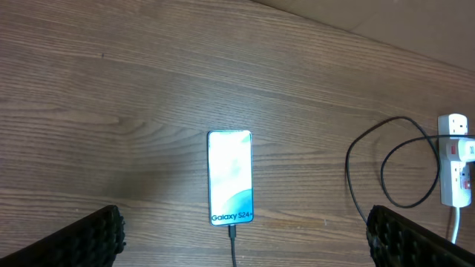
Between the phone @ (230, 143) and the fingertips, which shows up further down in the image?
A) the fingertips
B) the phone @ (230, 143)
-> A
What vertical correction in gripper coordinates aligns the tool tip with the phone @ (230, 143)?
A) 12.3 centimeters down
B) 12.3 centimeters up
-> A
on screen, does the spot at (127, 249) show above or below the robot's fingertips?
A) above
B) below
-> B
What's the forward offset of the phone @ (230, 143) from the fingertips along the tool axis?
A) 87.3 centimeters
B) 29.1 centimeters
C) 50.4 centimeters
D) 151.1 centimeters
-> B
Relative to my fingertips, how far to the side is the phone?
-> 1.3 centimeters to the left
